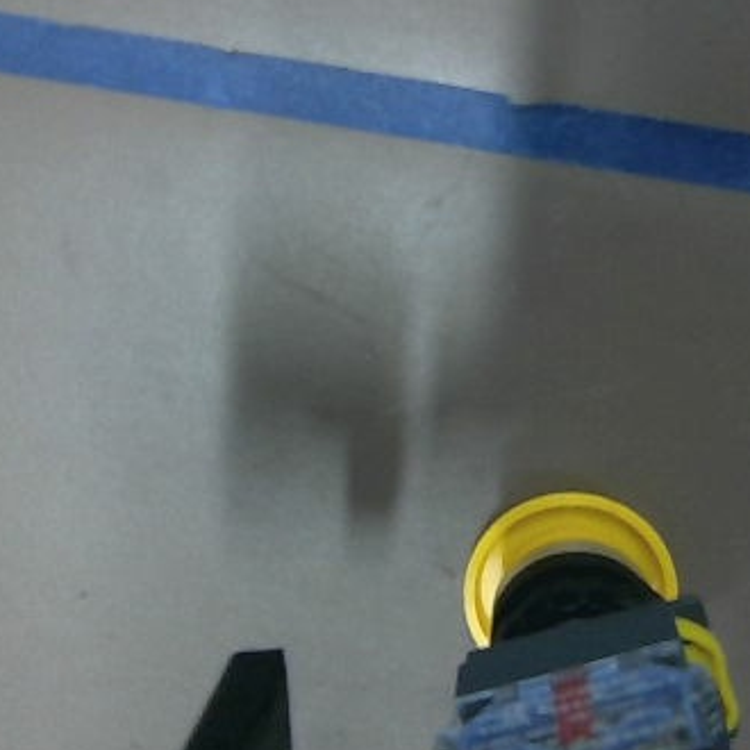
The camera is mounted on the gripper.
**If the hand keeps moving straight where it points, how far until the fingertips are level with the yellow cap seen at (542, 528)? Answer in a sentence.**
Along the gripper's pointing direction, the yellow cap seen at (542, 528) lies ahead of the fingertips by 1.3 in.

